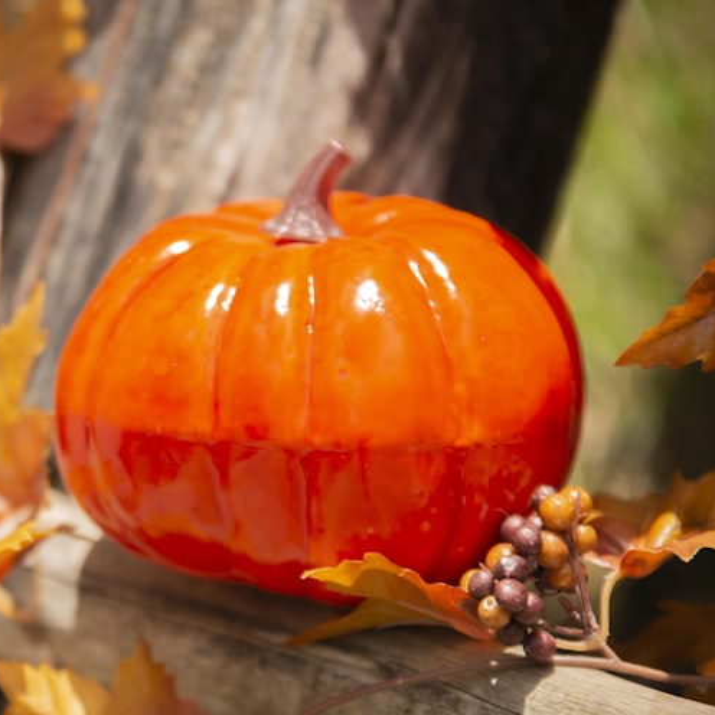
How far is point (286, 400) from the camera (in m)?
1.252
